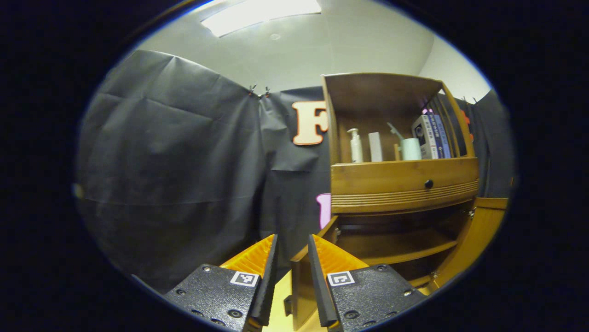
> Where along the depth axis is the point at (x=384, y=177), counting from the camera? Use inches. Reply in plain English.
The distance between the lens and the point at (x=384, y=177) is 6.6 inches.
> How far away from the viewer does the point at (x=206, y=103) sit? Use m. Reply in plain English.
The distance from the camera to the point at (x=206, y=103) is 0.559 meters.
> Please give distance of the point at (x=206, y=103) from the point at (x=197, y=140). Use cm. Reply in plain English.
The distance from the point at (x=206, y=103) to the point at (x=197, y=140) is 23.2 centimeters.
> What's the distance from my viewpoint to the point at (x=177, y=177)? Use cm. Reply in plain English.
The depth of the point at (x=177, y=177) is 42.2 centimeters.
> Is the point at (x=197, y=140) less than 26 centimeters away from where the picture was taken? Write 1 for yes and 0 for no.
0
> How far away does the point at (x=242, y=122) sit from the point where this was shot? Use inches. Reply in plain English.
Measured from the camera, the point at (x=242, y=122) is 30.0 inches away.
